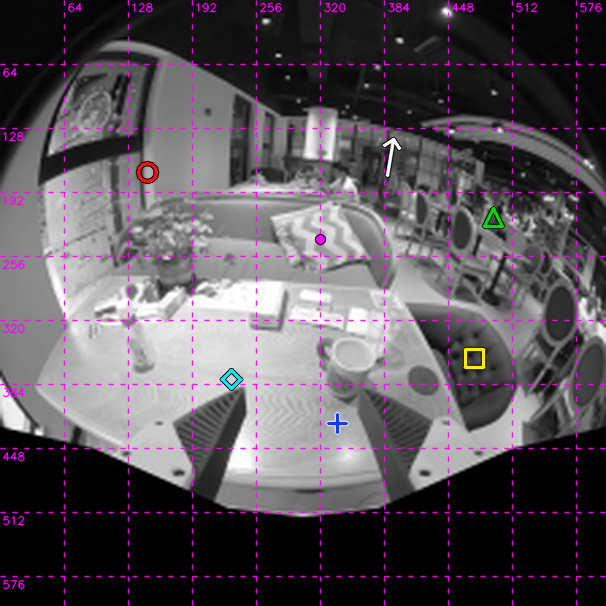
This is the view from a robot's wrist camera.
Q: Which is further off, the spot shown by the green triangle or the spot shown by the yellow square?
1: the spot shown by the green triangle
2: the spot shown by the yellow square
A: 1
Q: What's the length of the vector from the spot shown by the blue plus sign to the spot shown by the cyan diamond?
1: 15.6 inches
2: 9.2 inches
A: 2
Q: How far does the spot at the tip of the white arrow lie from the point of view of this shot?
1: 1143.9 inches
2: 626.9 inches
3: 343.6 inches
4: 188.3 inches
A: 4
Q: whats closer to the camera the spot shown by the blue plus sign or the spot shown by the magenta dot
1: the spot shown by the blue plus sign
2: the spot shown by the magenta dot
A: 1
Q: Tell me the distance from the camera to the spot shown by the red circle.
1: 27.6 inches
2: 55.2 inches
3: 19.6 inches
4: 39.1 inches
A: 2
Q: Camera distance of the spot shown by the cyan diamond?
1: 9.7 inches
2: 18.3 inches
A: 2
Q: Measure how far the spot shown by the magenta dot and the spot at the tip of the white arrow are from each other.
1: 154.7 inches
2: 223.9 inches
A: 2
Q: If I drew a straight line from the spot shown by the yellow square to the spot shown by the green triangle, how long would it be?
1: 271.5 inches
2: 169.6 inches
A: 1
